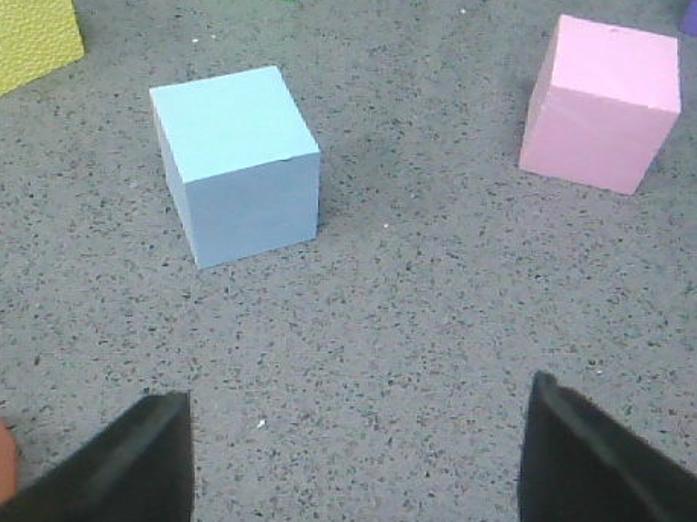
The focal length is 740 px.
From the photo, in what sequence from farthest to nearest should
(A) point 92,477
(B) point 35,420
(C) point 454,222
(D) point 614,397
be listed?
(C) point 454,222 > (D) point 614,397 > (B) point 35,420 > (A) point 92,477

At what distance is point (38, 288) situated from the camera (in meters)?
0.340

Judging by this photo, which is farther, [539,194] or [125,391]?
[539,194]

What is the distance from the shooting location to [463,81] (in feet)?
1.471

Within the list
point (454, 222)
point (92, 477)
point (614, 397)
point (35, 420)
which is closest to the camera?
point (92, 477)

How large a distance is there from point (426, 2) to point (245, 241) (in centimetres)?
23.9

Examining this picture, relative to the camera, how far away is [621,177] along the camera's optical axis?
0.392 metres

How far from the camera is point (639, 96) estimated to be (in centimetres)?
35.8

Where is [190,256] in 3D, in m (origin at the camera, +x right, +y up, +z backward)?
(-0.075, 0.002, -0.357)

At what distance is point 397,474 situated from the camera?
0.299 metres

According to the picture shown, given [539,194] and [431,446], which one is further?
[539,194]

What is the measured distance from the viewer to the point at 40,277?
0.343 meters

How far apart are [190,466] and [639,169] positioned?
33.3cm

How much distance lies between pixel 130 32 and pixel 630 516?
1.432 feet

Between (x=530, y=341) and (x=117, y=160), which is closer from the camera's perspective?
(x=530, y=341)

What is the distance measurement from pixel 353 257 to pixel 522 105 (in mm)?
154

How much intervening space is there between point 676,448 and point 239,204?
213mm

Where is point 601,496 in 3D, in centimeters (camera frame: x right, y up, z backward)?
(3.1, -2.8, -9.0)

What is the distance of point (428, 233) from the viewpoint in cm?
37.5

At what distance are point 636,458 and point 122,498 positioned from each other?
61mm

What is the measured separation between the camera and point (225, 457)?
298 mm

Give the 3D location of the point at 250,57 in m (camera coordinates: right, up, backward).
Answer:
(-0.059, 0.122, -0.448)

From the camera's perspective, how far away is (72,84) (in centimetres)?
42.2
